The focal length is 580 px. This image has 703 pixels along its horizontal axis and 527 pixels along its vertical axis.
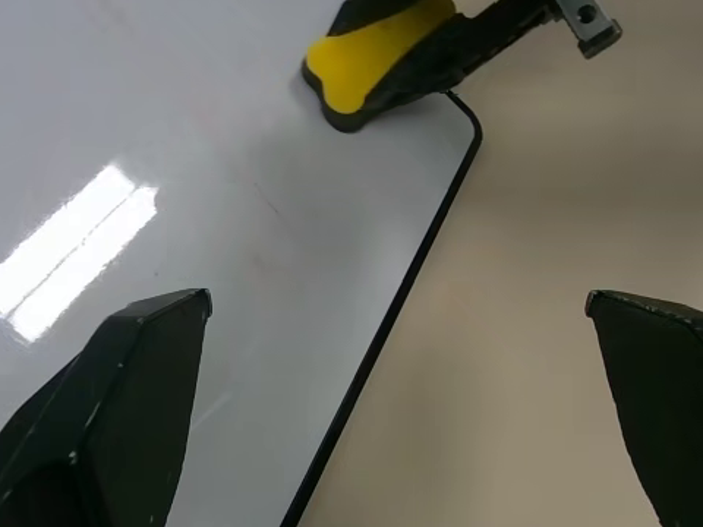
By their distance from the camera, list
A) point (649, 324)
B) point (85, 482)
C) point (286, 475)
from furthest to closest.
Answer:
point (286, 475), point (649, 324), point (85, 482)

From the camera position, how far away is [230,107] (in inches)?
8.13

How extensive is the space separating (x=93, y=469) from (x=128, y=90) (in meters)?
0.156

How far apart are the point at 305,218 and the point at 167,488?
13.5 cm

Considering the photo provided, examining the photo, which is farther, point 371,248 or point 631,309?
point 371,248

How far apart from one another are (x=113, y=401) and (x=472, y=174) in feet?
0.658

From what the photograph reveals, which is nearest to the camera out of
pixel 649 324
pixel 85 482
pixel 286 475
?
pixel 85 482

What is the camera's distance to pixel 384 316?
20.8 centimetres

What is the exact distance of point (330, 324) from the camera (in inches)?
7.77

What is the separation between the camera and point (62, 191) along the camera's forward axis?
16.5 centimetres

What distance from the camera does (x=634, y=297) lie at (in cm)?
9.3

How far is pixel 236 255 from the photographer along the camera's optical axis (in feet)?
0.617

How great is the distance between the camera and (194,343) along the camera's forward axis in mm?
96

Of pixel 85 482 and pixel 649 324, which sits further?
pixel 649 324

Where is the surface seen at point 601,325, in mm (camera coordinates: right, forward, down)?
(44, 102, 11)

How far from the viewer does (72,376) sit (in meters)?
0.068

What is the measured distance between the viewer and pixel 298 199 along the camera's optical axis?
20.7 centimetres

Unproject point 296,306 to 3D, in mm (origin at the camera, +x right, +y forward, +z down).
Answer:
(-18, 193, 14)

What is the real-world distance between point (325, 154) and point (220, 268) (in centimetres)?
6.5

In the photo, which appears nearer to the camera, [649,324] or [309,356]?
[649,324]

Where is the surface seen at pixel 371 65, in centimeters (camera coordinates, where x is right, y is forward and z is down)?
(0.7, 20.8, -7.2)

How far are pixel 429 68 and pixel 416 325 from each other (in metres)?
0.089
